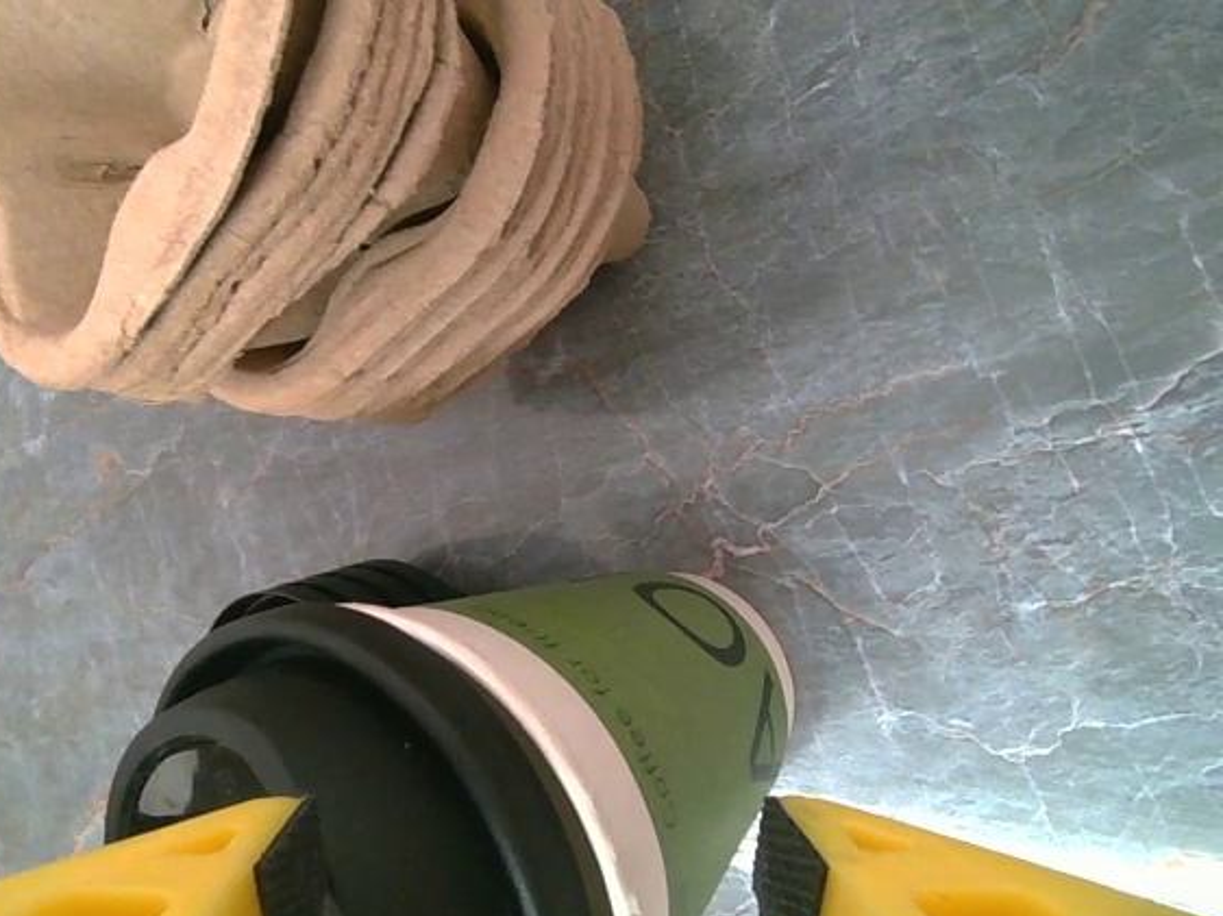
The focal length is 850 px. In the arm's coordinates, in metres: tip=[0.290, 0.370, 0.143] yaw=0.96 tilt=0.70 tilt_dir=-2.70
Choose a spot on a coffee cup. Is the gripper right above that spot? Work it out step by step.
Coffee cup: at (680, 697)
Spot straight below the gripper: (858, 613)
Gap right in the picture ≈ -0.014 m
Gap up in the picture ≈ -0.005 m
Picture right, in the arm's axes = (cos(yaw), sin(yaw)) = (cos(0.96), sin(0.96)) = (0.574, 0.819)
Picture up, in the arm's axes = (-sin(yaw), cos(yaw)) = (-0.819, 0.574)
Move = gap right * picture right + gap up * picture up = -0.014 * (0.574, 0.819) + (-0.005) * (-0.819, 0.574) = (-0.004, -0.014) m
Goal = tip + move = (0.290, 0.370) + (-0.004, -0.014) = (0.286, 0.356) m
Distance to move = sqrt((-0.004)^2 + (-0.014)^2) = 0.015 m
Lined up (within 0.02 m)? 0.015 < 0.02, so yes
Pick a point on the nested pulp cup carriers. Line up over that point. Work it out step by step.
Nested pulp cup carriers: at (266, 196)
Spot straight below the gripper: (858, 613)
Gap right in the picture ≈ -0.045 m
Gap up in the picture ≈ 0.075 m
Picture right, in the arm's axes = (cos(yaw), sin(yaw)) = (cos(0.96), sin(0.96)) = (0.574, 0.819)
Picture up, in the arm's axes = (-sin(yaw), cos(yaw)) = (-0.819, 0.574)
Move = gap right * picture right + gap up * picture up = -0.045 * (0.574, 0.819) + 0.075 * (-0.819, 0.574) = (-0.087, 0.006) m
Goal = tip + move = (0.290, 0.370) + (-0.087, 0.006) = (0.203, 0.376) m
Distance to move = sqrt((-0.087)^2 + 0.006^2) = 0.087 m
Lined up to begin with (within 0.02 m)? 0.087 >= 0.02, so no
